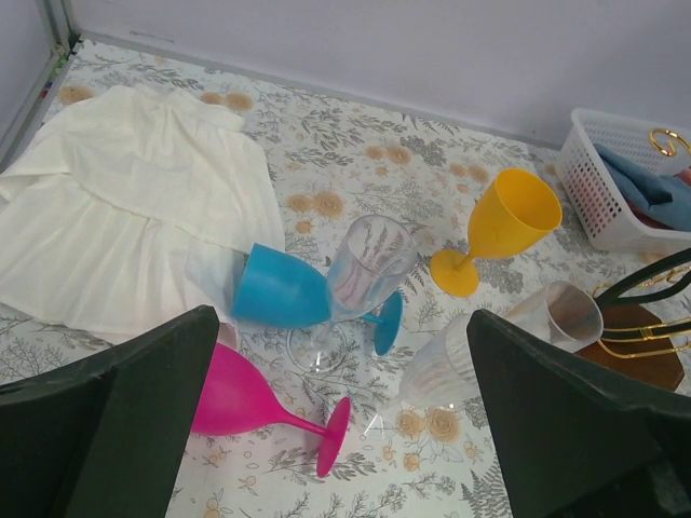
Sweeping sideways from the photo's centre, which direction gets you to the white cloth seen at (140,193) before you hit the edge, right or left? -> Left
Scanning this image left to right, as in English, would you reach the yellow goblet after or before the centre? -> After
